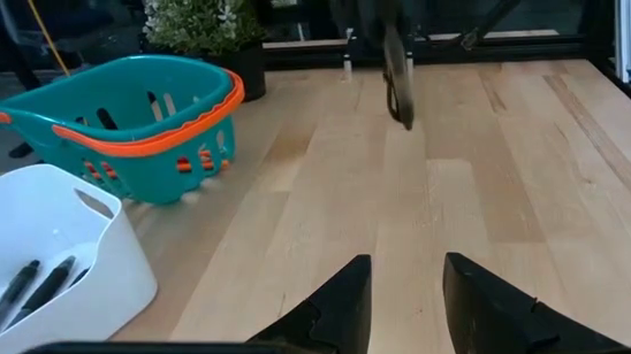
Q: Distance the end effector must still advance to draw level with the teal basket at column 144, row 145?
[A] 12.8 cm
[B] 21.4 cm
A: [B] 21.4 cm
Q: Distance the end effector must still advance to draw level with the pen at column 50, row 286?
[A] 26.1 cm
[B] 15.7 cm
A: [B] 15.7 cm
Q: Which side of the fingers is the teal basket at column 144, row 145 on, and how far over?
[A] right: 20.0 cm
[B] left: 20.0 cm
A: [B] left: 20.0 cm
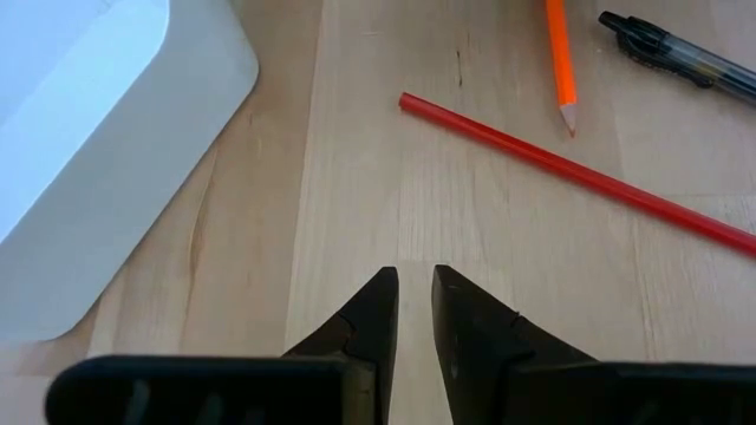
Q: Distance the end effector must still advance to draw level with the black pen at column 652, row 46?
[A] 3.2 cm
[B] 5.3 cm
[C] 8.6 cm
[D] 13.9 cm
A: [C] 8.6 cm
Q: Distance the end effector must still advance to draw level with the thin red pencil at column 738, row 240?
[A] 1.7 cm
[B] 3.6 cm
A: [B] 3.6 cm
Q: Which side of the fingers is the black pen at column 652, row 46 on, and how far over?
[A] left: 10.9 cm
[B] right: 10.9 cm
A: [B] right: 10.9 cm
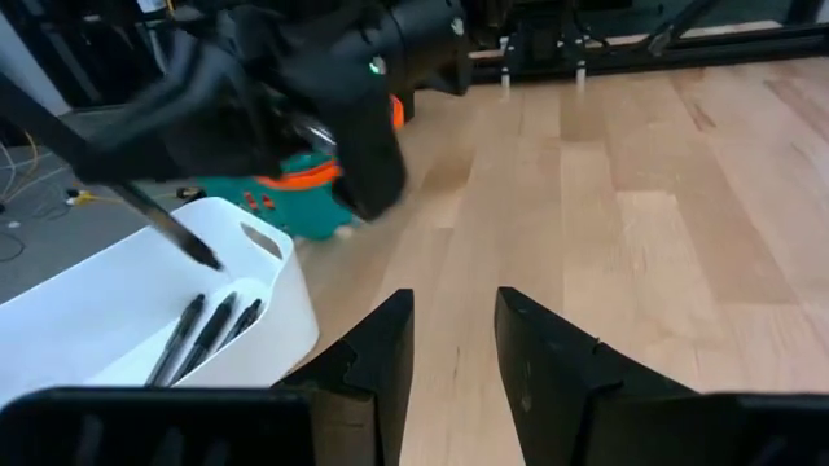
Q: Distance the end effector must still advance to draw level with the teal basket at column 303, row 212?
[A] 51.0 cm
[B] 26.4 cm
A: [B] 26.4 cm
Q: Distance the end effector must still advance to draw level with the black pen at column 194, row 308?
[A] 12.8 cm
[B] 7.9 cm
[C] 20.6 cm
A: [C] 20.6 cm
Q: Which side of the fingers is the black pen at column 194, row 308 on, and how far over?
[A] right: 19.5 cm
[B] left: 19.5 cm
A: [B] left: 19.5 cm
